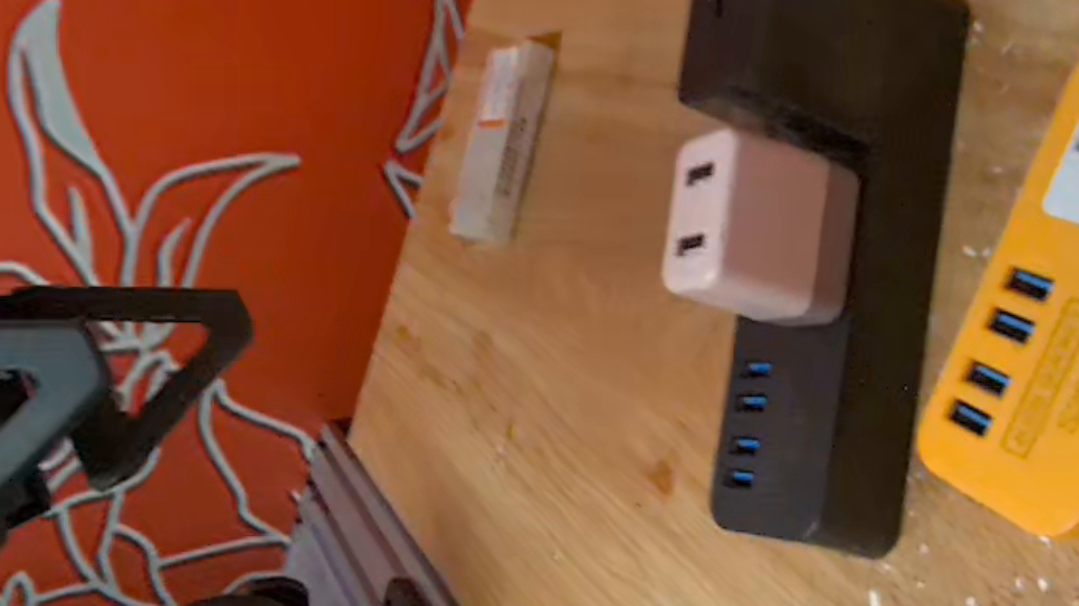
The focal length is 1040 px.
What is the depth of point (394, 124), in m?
0.726
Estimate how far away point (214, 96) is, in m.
0.671
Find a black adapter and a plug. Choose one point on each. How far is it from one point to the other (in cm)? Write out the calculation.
Black adapter: at (827, 50), depth ≈ 28.1 cm
Plug: at (765, 199), depth ≈ 27.3 cm
Gap in the image plane ≈ 4.3 cm
Depth gap = 28.1 - 27.3 = 0.8 cm
Straight-line distance = √(gap in the image plane² + depth gap²) = √(4.3² + 0.8²) = 4.4 cm
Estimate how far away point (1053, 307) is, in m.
0.231
